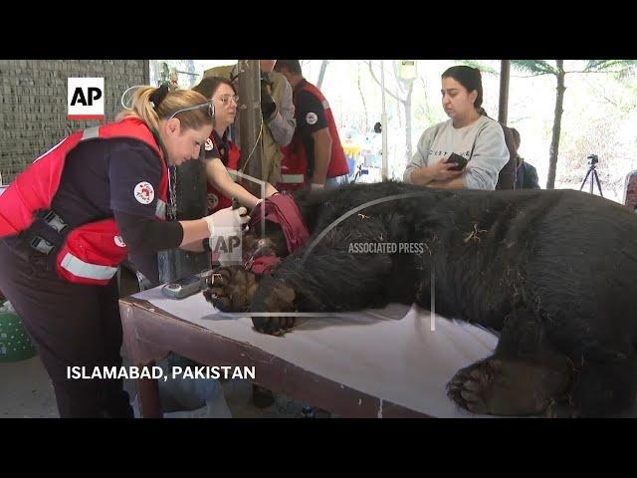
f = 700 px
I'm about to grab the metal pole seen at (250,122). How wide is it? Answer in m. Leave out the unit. 0.12
